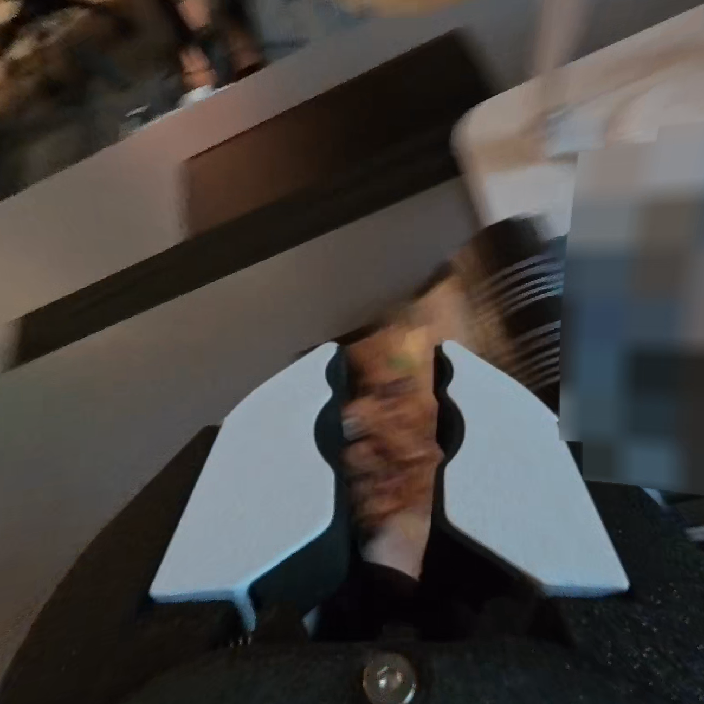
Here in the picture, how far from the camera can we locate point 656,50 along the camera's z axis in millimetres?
262

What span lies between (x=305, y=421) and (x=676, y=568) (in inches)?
2.78

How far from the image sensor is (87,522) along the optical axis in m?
0.289

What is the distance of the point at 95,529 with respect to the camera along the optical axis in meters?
0.285

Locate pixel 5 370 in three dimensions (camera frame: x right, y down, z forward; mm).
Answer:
(-270, 18, 372)

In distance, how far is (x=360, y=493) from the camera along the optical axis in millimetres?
200

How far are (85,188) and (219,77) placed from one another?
4.629 ft

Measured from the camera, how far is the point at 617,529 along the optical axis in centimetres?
6.5

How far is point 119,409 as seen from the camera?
0.316 m

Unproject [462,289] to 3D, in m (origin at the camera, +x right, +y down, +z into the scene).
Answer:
(0.057, -0.030, 0.218)

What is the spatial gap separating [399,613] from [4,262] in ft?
1.485

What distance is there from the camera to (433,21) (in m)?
0.348

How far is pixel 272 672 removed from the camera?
1.94 inches

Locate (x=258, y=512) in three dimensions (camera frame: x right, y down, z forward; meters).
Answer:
(-0.016, 0.028, 0.075)

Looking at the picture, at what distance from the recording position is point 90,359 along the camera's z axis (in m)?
0.344

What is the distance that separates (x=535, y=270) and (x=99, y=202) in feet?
1.250

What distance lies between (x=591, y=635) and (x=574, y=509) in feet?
0.069
